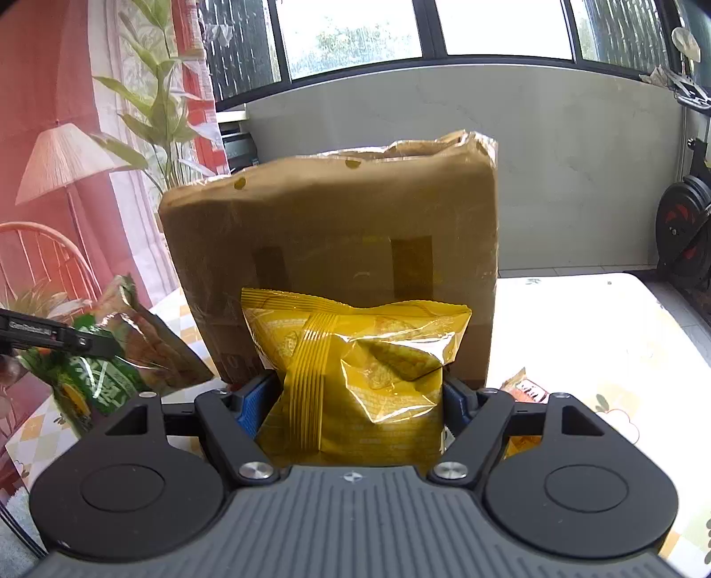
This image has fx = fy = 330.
How far back from the lens is the spot at pixel (549, 196)? (in m) Answer in JSON.
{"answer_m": 1.29}
Roughly how far is the spot at pixel (367, 100) from the spot at pixel (357, 32) in the actual scene? (in m) Answer in JSON.
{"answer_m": 0.41}
How far back from the lens is the spot at pixel (374, 46)? (in m) Answer in JSON.
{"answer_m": 1.24}
Guess how far the spot at pixel (357, 32) is from the lens. (in m) Answer in JSON.
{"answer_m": 1.22}
The spot at pixel (449, 234): less than 0.3 m from camera? Answer in JSON.
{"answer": true}
The spot at pixel (240, 223) — depth? (in m) Answer in JSON.
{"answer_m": 0.24}
